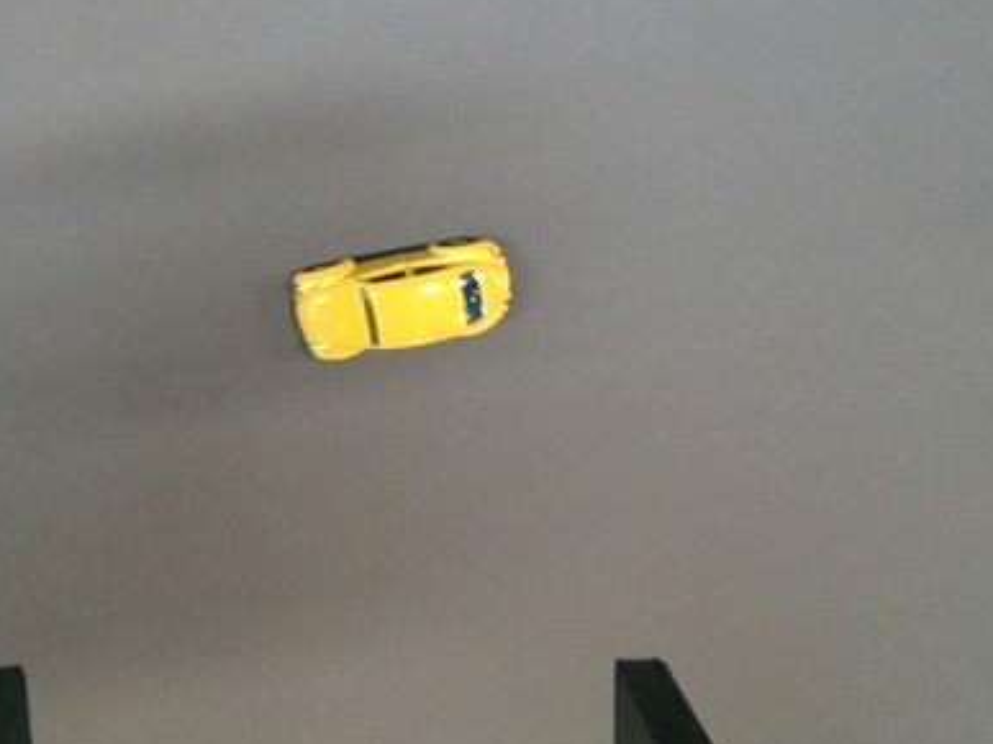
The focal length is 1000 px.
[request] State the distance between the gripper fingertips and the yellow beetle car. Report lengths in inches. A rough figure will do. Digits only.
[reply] 13
